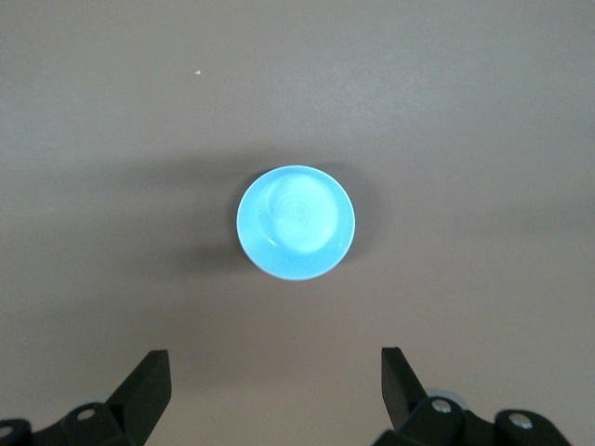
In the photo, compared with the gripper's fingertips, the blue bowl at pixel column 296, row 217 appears higher.
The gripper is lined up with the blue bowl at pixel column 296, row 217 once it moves 0.3 inches right and 1.5 inches up.
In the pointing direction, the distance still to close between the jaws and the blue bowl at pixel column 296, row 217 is 9.6 inches.
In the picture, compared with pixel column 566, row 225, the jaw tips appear lower.
